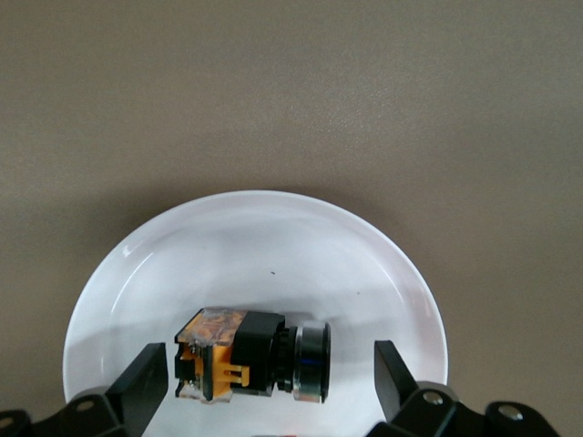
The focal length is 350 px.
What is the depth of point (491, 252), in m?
0.186
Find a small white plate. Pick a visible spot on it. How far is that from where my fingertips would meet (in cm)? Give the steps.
Where the fingertips would meet: at (270, 348), depth ≈ 16.4 cm
Small white plate: at (292, 255), depth ≈ 17.8 cm
Ahead = object depth − fingertip depth = 17.8 − 16.4 = 1.4 cm
Right of the fingertips ≈ 1.1 cm
Down from the fingertips ≈ -4.2 cm
Total distance = √(ahead² + right² + down²) = √(1.4² + 1.1² + (-4.2)²) = 4.6 cm
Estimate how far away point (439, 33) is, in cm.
16.8
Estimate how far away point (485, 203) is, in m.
0.182
